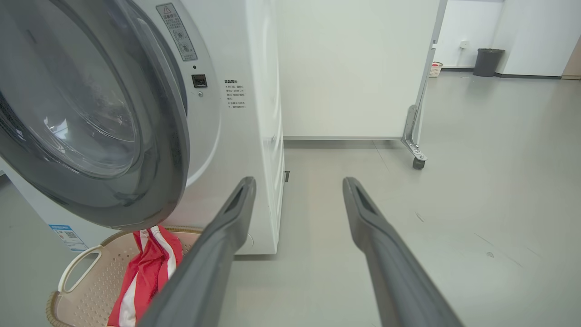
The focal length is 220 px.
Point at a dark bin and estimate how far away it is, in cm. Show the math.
Location: (488, 61)
Endpoints: (476, 60), (497, 64)
Apparent size = √((497 − 476)² + (64 − 60)²) = 21 px
Real size ≈ 23.7 cm
Distance = focal length × real size ÷ apparent size = 220 × 23.7 ÷ 21 = 248.3 cm
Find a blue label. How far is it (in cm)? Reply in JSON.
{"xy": [63, 232], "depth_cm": 54.8}
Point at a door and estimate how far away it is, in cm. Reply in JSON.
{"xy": [172, 136], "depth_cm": 26.8}
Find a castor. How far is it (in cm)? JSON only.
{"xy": [419, 163], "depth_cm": 92.1}
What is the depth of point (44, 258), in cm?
61.6
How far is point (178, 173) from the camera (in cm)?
29.6
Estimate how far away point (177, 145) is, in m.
0.273
